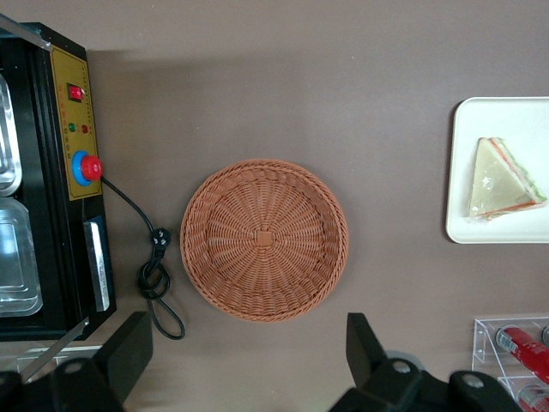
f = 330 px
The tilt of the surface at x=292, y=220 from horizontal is 0 deg.
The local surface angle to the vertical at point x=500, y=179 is 2 deg.
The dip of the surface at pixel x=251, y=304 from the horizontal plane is 50 deg.
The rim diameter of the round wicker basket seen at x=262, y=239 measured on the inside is 27.5 cm.
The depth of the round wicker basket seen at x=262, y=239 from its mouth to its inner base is 4.4 cm.
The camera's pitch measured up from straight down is 8 deg.
